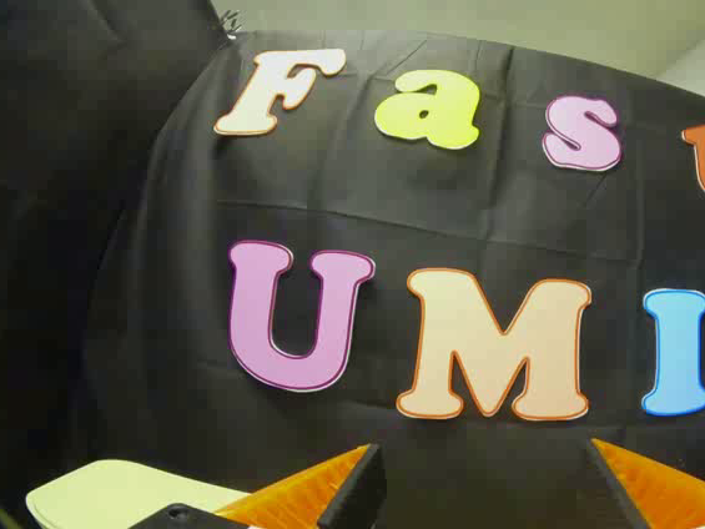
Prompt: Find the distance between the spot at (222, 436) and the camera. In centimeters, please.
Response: 70.7 centimeters

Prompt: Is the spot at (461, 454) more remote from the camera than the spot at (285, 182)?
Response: nope

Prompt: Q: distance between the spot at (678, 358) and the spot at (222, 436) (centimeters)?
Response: 89.7 centimeters

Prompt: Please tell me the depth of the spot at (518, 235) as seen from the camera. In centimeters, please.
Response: 68.1 centimeters

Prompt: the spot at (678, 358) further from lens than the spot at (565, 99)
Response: nope

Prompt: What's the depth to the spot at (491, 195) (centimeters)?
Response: 71.6 centimeters

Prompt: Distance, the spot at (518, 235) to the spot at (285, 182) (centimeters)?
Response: 47.5 centimeters

